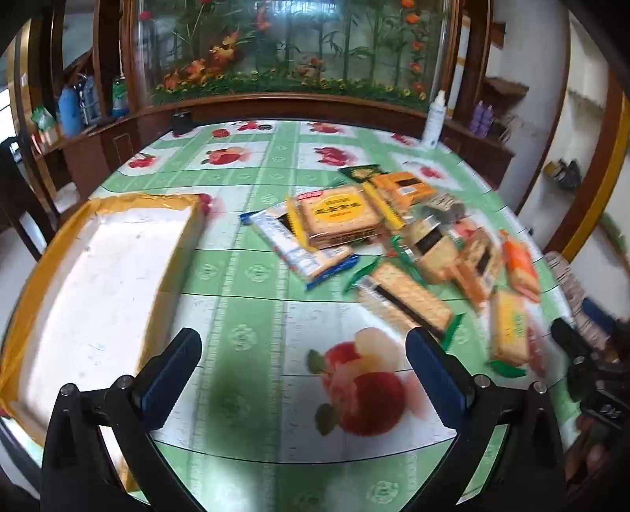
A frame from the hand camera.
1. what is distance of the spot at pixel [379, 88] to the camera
1.071 m
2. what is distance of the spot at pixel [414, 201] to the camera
0.328 m
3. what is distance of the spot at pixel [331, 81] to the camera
1.048 m
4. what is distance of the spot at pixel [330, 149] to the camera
0.514 m
